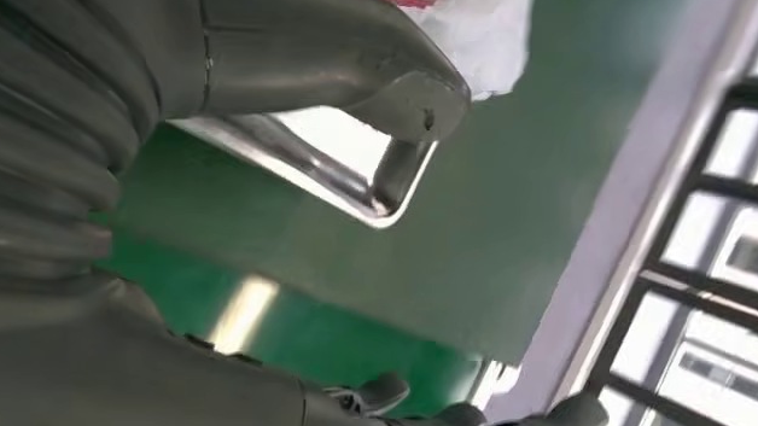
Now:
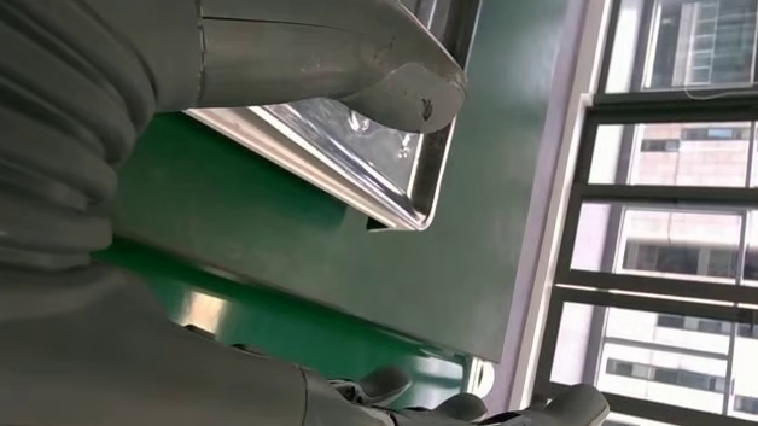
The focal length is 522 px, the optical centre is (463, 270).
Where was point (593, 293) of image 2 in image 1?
[680, 292]
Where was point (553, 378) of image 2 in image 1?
[615, 367]
